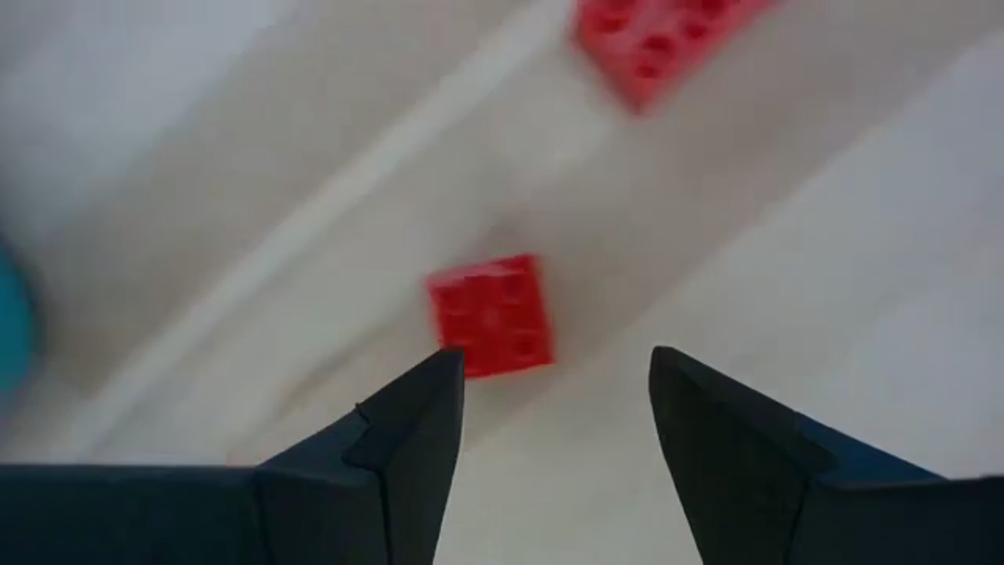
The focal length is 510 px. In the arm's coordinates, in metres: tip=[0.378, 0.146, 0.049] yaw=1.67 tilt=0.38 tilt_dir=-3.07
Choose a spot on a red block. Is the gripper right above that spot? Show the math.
Red block: at (487, 295)
Spot straight below the gripper: (542, 360)
Offset right in the image ≈ -0.015 m
Offset up in the image ≈ 0.019 m
Image right, in the arm's axes = (cos(yaw), sin(yaw)) = (cos(1.67), sin(1.67)) = (-0.099, 0.995)
Image up, in the arm's axes = (-sin(yaw), cos(yaw)) = (-0.995, -0.099)
Move = offset right × image right + offset up × image up = -0.015 × (-0.099, 0.995) + 0.019 × (-0.995, -0.099) = (-0.017, -0.017) m
New position = tip + move = (0.378, 0.146) + (-0.017, -0.017) = (0.361, 0.129) m
Distance to move = √((-0.017)² + (-0.017)²) = 0.024 m
Lined up (within 0.02 m)? 0.024 ≥ 0.02, so no
